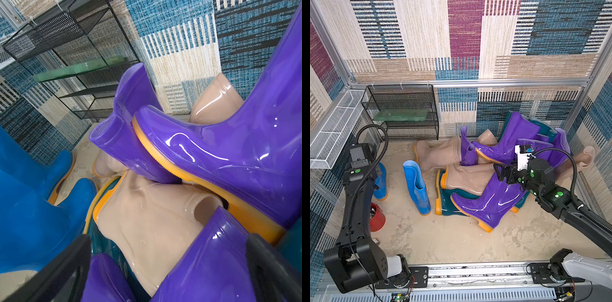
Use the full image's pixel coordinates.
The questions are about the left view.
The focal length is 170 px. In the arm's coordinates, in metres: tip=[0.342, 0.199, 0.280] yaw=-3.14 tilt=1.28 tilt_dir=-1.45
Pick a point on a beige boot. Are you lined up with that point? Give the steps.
Beige boot: pixel (154, 222)
Spot straight below the gripper: (209, 285)
Offset right in the image ≈ -0.085 m
Offset up in the image ≈ 0.089 m
Image right, in the arm's axes = (cos(yaw), sin(yaw)) = (cos(-3.14), sin(-3.14)) = (-1.000, -0.002)
Image up, in the arm's axes = (-sin(yaw), cos(yaw)) = (0.002, -1.000)
Move = offset right * image right + offset up * image up = -0.085 * (-1.000, -0.002) + 0.089 * (0.002, -1.000) = (0.085, -0.089) m
Target = tip + move = (0.342, 0.199) + (0.085, -0.089) = (0.427, 0.110) m
Distance to move = sqrt(0.085^2 + (-0.089)^2) = 0.123 m
Lined up (within 0.02 m)? 0.123 >= 0.02, so no
